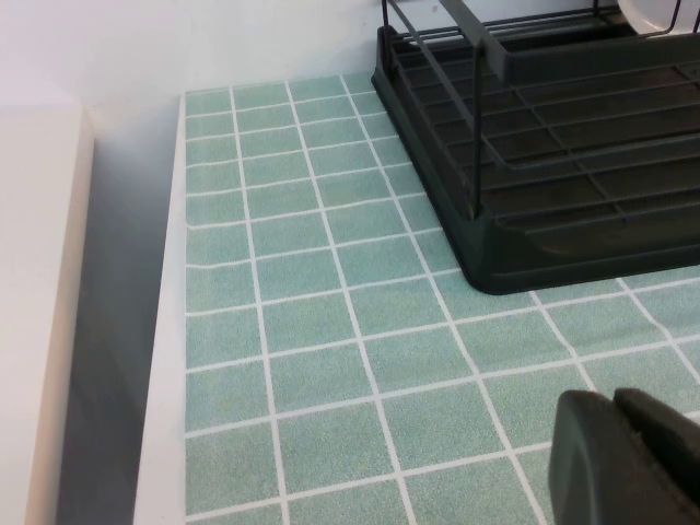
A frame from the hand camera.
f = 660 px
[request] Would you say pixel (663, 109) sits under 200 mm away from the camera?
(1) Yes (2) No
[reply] (2)
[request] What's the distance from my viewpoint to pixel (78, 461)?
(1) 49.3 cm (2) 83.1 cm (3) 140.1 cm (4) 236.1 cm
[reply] (2)
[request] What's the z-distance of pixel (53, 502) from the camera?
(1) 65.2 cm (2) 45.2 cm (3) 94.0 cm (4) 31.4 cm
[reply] (4)
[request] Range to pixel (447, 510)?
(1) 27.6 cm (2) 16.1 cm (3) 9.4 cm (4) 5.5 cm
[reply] (1)
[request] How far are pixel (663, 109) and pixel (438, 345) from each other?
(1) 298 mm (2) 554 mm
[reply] (1)
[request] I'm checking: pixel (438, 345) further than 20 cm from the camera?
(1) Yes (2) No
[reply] (1)
